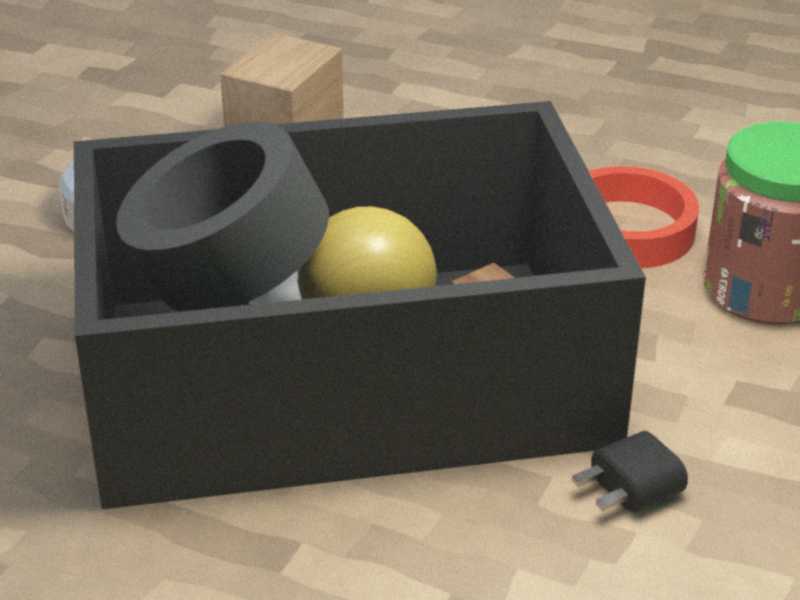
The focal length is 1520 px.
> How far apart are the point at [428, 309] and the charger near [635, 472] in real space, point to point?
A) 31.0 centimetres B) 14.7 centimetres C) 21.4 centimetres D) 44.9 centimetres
B)
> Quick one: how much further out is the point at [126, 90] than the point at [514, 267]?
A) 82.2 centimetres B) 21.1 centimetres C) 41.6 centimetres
B)
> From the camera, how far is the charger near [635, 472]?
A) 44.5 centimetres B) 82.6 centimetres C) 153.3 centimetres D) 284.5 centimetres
B)
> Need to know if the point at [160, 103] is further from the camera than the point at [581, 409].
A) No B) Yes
B)
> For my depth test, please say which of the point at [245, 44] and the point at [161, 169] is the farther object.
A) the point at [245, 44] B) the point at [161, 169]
A)
